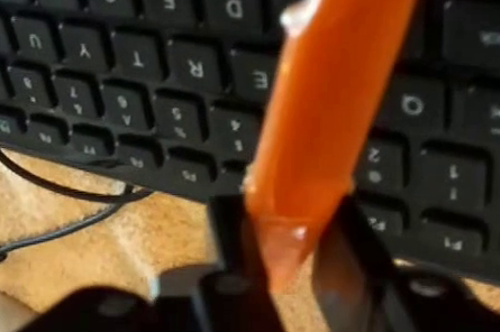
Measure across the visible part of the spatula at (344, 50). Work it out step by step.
Actual size ~ 1.8 cm
Opposite edges: (283, 29), (392, 67)
Apparent size = sqrt((392 - 283)**2 + (67 - 29)**2) = 115 px
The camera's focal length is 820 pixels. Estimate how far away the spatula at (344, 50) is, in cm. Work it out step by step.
Distance = focal length * actual size / apparent size = 820 * 1.8 / 115 = 12.8 cm
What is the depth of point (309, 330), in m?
0.340
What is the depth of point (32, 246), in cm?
41.2
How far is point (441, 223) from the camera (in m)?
0.195
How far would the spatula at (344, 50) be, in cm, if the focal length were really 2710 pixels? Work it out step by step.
Distance = focal length * actual size / apparent size = 2710 * 1.8 / 115 = 42.4 cm
